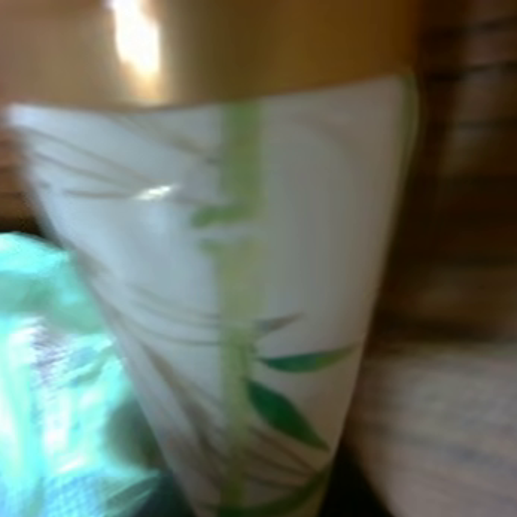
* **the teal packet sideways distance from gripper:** 4.7 cm to the left.
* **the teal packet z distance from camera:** 11.4 cm.
